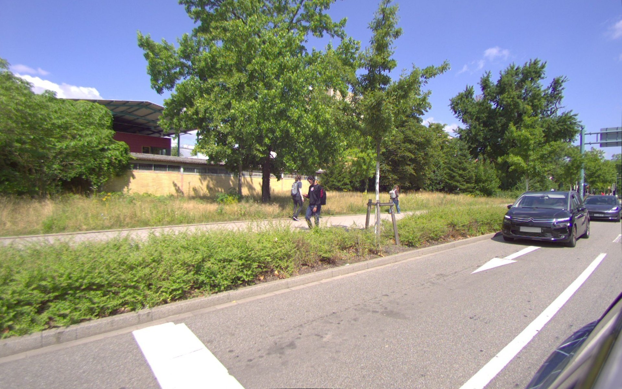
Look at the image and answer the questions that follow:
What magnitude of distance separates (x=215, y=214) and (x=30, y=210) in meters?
5.36

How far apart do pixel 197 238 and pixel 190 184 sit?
20.9 m

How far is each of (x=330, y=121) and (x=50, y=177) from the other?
1584cm

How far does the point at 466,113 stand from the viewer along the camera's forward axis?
45.1 metres

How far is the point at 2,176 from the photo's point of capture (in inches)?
501

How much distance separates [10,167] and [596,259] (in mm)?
22940

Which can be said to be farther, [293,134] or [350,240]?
[293,134]

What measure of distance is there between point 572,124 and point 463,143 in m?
14.3

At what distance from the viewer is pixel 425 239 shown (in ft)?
28.9

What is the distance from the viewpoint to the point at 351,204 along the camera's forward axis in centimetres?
1768

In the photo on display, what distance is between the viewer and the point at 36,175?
46.9ft

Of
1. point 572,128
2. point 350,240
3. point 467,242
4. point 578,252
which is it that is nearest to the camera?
point 350,240

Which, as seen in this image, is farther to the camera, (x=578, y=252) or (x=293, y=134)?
(x=293, y=134)

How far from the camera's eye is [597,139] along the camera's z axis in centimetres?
3098

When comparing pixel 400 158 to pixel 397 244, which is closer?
pixel 397 244

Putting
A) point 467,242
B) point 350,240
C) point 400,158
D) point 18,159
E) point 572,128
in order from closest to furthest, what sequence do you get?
1. point 350,240
2. point 467,242
3. point 18,159
4. point 400,158
5. point 572,128

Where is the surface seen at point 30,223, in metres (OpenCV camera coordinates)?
(-7.51, 0.85, 8.74)

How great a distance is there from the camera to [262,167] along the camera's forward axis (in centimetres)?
2045

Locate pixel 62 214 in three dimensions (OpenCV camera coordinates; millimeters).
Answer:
(-7202, 665, 9471)

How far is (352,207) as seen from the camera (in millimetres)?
17850

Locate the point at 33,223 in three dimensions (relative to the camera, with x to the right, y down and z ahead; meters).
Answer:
(-7.45, 0.85, 8.78)

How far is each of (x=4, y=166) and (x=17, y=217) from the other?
888cm

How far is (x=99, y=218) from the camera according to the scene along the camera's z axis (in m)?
9.63
